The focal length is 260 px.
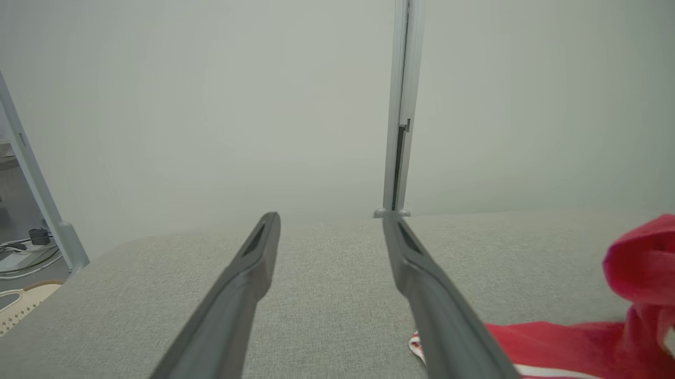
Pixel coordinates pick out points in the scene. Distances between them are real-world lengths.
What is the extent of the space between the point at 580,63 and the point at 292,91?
758 millimetres

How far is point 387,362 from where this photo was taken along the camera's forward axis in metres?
0.214

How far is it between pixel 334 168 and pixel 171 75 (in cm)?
47.8

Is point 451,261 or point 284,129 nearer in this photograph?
point 451,261

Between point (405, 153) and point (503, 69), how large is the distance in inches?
12.65

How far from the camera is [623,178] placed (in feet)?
2.544

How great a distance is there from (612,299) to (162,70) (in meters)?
0.928

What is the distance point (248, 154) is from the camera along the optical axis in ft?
2.342

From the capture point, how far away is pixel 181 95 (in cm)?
64.3

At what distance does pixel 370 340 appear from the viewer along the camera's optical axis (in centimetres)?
23.3

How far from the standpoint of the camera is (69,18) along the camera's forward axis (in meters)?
0.552

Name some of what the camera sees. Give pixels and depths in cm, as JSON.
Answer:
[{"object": "grey post", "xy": [401, 105], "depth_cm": 68.3}]

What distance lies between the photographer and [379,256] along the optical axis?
0.351 metres

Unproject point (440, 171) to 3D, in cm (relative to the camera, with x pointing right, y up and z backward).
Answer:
(29.5, 8.8, -75.3)

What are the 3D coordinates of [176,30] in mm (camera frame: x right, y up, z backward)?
(-385, 407, -586)

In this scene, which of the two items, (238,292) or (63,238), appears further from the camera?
(63,238)

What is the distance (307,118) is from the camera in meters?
0.686

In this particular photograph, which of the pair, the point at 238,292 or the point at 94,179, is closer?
the point at 238,292
